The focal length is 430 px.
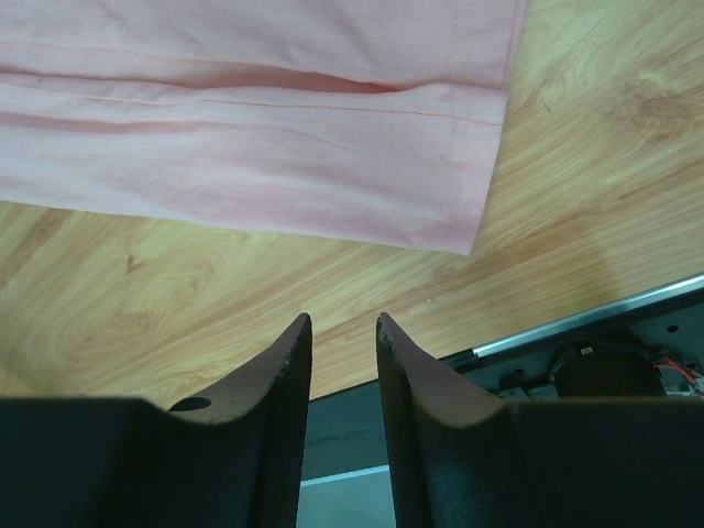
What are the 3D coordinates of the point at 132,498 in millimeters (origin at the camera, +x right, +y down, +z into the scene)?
(-16, 18, 31)

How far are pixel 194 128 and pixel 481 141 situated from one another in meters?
0.164

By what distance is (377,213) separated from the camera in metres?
0.267

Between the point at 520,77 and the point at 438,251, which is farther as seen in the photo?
the point at 438,251

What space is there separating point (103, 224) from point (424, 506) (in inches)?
12.82

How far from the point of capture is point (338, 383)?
1.271 ft

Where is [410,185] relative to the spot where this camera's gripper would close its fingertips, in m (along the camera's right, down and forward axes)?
(0.039, -0.065, 0.102)

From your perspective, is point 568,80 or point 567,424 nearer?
point 567,424

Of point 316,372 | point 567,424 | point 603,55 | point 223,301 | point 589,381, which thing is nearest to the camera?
point 567,424

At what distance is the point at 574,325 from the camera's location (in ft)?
0.965

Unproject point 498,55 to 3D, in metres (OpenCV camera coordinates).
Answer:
(0.072, -0.098, 0.201)

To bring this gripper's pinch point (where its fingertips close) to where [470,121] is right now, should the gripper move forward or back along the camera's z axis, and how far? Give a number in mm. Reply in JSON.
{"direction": "forward", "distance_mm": 72}

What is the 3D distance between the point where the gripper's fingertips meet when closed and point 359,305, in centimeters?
17.3

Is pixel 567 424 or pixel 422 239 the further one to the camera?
pixel 422 239

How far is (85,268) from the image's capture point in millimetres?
355

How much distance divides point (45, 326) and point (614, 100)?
503 millimetres

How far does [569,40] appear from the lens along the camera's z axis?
192 mm

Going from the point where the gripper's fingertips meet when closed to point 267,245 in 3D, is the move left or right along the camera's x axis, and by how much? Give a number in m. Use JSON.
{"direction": "left", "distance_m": 0.055}

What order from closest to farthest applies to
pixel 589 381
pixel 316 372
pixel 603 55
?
pixel 603 55
pixel 589 381
pixel 316 372

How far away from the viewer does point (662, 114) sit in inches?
8.01

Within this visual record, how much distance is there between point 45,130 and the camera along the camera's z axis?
26.7 cm

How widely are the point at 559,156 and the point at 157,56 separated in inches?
8.79

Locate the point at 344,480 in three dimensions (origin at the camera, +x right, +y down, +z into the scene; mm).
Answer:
(-3, 254, 493)

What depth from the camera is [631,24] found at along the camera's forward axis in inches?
7.24

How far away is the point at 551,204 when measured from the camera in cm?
24.3

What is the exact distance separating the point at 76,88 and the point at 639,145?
0.314 metres

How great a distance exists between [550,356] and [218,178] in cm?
26.2
